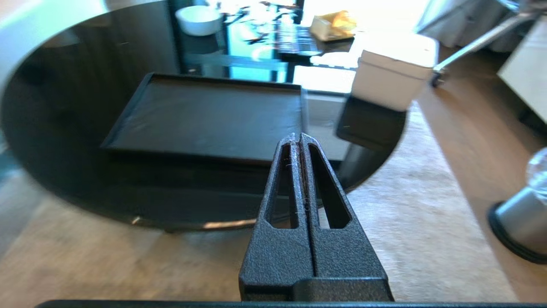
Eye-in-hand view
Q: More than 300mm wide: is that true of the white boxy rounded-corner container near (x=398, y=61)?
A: no
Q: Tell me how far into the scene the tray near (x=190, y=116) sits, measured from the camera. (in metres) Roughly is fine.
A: 0.55m
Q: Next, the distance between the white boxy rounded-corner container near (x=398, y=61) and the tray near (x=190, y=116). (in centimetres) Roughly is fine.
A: 42cm
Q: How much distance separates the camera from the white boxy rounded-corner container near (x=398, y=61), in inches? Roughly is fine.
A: 22in
